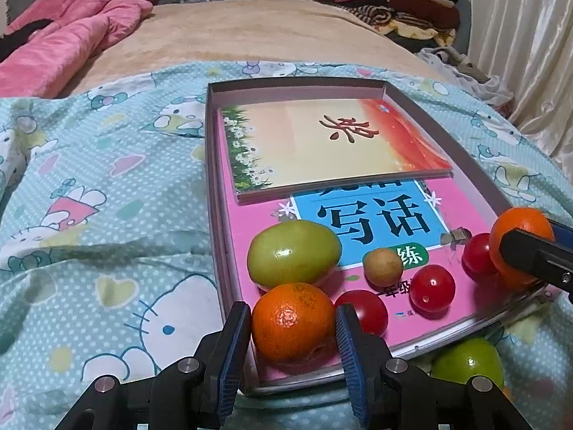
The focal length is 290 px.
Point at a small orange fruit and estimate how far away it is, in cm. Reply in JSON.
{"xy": [295, 316], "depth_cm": 11.1}
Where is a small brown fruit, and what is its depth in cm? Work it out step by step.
Pixel: (383, 263)
Edges: (378, 248), (388, 286)
Apparent size = √((388 − 378)² + (286 − 248)²) = 39 px
Real size ≈ 2.3 cm
Distance from the camera = focal length × real size / apparent size = 290 × 2.3 / 39 = 17.1 cm
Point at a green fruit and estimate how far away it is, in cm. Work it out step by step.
Pixel: (292, 251)
Edges: (247, 258), (341, 247)
Apparent size = √((341 − 247)² + (258 − 247)²) = 95 px
Real size ≈ 5.0 cm
Distance from the camera = focal length × real size / apparent size = 290 × 5.0 / 95 = 15.3 cm
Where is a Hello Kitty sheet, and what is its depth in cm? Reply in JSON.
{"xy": [70, 242], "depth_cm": 14.9}
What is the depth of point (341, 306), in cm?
11.6
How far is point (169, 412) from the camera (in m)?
0.06
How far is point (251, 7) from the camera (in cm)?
87.0
